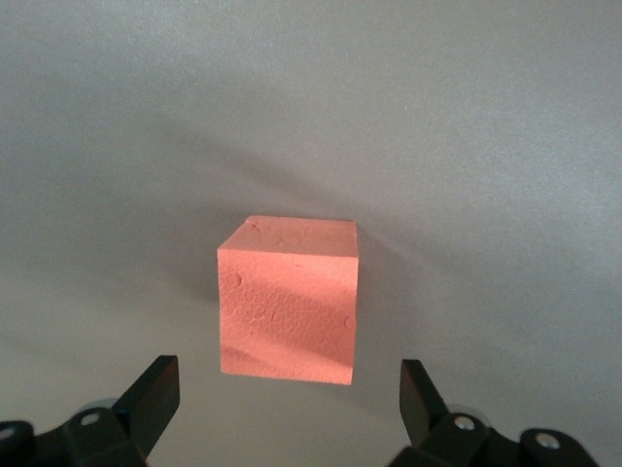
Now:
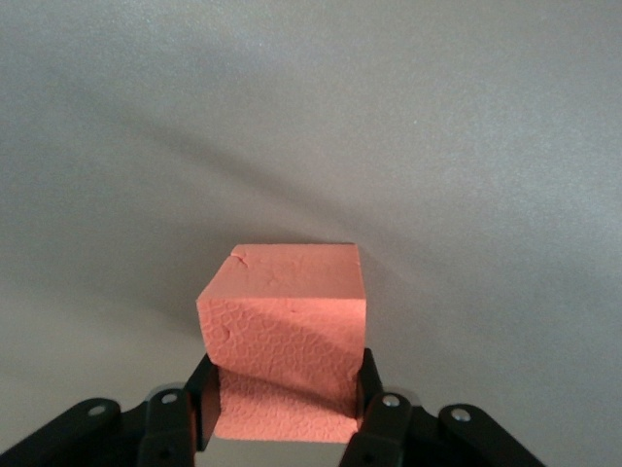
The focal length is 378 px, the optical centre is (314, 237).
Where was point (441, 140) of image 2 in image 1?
[429, 123]
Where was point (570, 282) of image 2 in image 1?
[550, 249]
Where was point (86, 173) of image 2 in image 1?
[121, 161]
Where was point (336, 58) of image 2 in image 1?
[336, 55]
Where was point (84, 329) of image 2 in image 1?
[116, 302]
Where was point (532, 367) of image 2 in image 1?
[520, 329]
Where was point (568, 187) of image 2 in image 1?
[544, 162]
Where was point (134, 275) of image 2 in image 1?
[161, 251]
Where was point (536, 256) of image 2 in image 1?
[519, 226]
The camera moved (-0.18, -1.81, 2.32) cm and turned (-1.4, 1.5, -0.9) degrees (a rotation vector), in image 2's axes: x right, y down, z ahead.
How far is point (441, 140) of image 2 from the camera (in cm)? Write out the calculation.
In image 1: (429, 123)
Lens distortion: small
Without the rotation = (429, 123) rotated by (1.4, -1.5, 0.9) degrees = (421, 116)
Disparity in y = 116 - 140 = -24 px
Pixels from centre = 116 - 237 = -121 px
Depth = (focal length × move down - pixels from centre × move ahead) / disparity = (378 × (-1.81) - (-121) × 2.32) / (-24) = (-684.18 - (-280.72)) / (-24) = -403.46 / (-24) = 16.8 cm
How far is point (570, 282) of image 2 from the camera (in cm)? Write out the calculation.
In image 1: (550, 249)
Lens distortion: small
Without the rotation = (550, 249) rotated by (1.4, -1.5, 0.9) degrees = (536, 243)
Disparity in y = 243 - 282 = -39 px
Pixels from centre = 243 - 237 = 6 px
Depth = (focal length × move down - pixels from centre × move ahead) / disparity = (378 × (-1.81) - 6 × 2.32) / (-39) = (-684.18 - 13.92) / (-39) = -698.1 / (-39) = 17.9 cm
